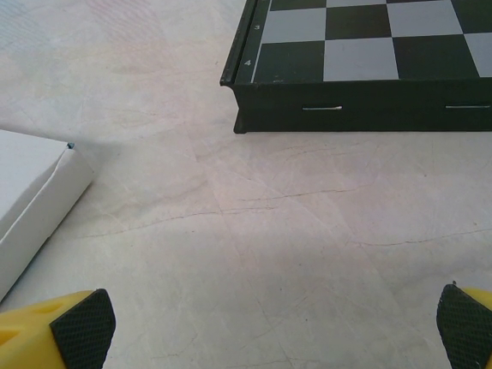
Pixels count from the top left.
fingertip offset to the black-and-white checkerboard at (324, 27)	3.2cm to the right, 6.6cm up, 16.9cm forward.
